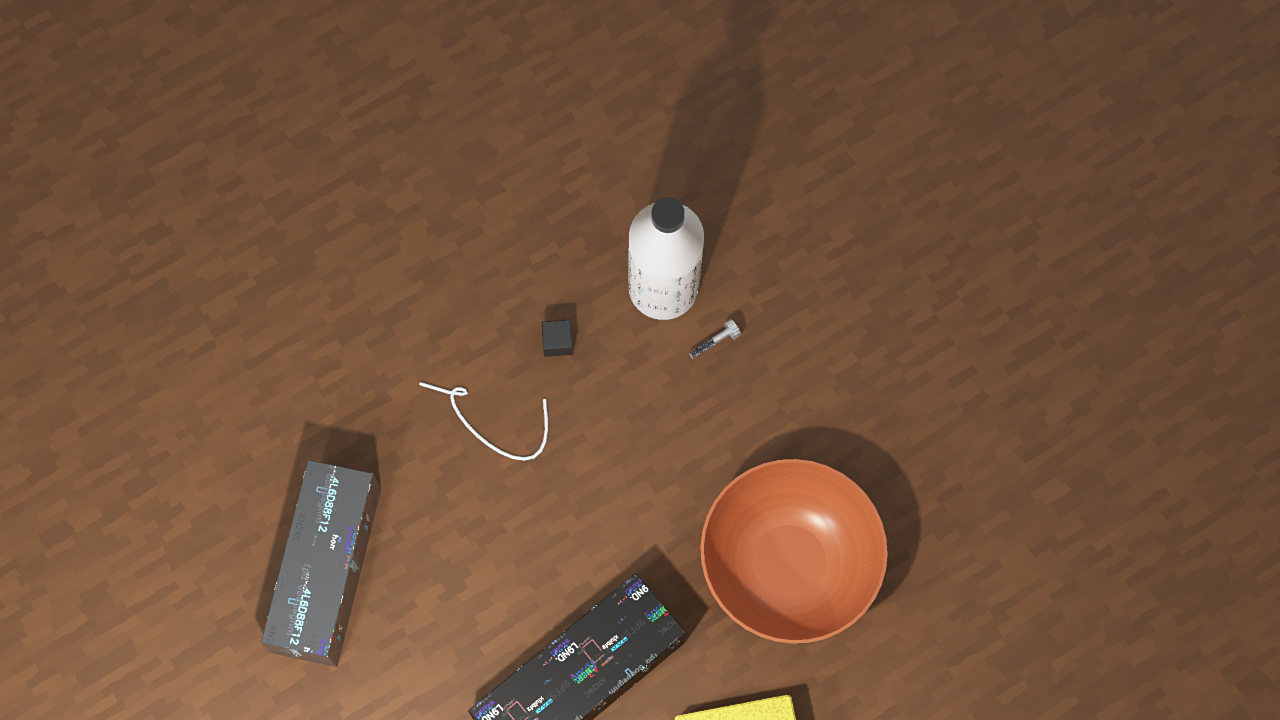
How far away does the box at (321, 563) sit from the point where this was shot?
1) 3 feet 2) 7 feet
2)

How far away does the spot at (749, 559) sit from the point where this was shot?
1) 13 feet 2) 7 feet
2)

How far away does the bowl at (794, 551) sit from the point where this was shot?
1) 7 feet 2) 15 feet 3) 65 feet 4) 31 feet
1)

How far away does the spot at (317, 626) sit from the point where this was shot?
1) 12 feet 2) 4 feet 3) 7 feet
3)

How far away does the spot at (600, 439) sit from the point where this was shot?
1) 3 feet 2) 4 feet 3) 7 feet 4) 2 feet
3)

How far away does the spot at (682, 287) sit from the point where this was shot?
1) 3 feet 2) 7 feet 3) 5 feet
2)

So how far away from us is the spot at (965, 359) in this picture?
1) 7 feet 2) 21 feet 3) 37 feet 4) 12 feet
1)

Say how far the spot at (965, 359) is from the box at (321, 563).
1) 9 feet 2) 4 feet 3) 2 feet 4) 1 foot
3)

